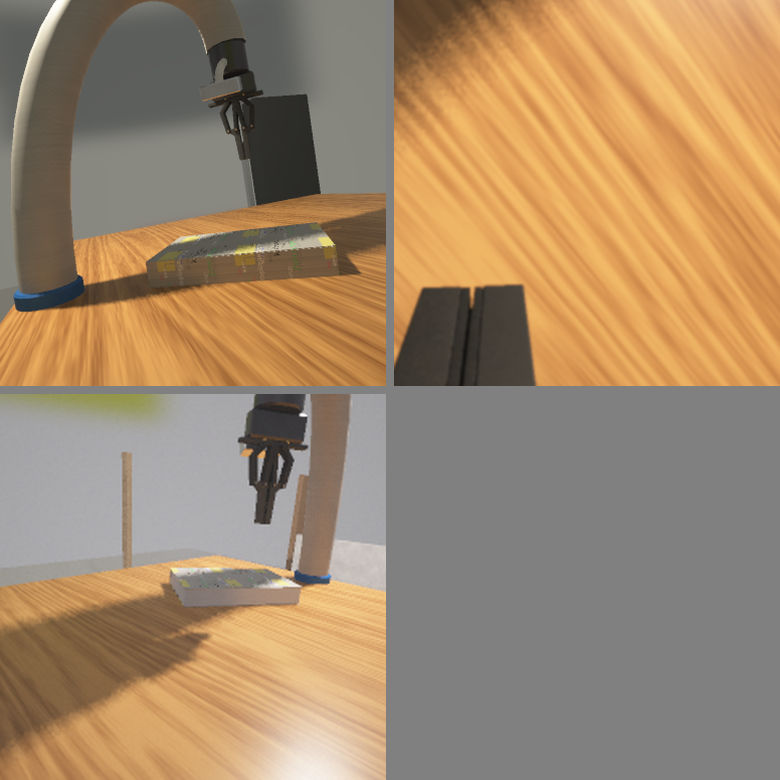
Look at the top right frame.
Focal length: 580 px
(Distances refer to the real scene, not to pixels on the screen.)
the spot at pixel [529, 126]–the spot at pixel [761, 324] distance: 0.161 meters
measured depth of the spot at pixel [761, 324]: 0.325 meters
camera-to-spot at pixel [510, 237] distance: 0.292 meters
the spot at pixel [581, 282] camera range: 0.306 meters
the spot at pixel [529, 126] depth from viewpoint: 0.271 meters
the spot at pixel [466, 264] distance from lens: 0.296 meters
depth of the spot at pixel [716, 363]: 0.332 meters
range to the spot at pixel [610, 249]: 0.300 meters
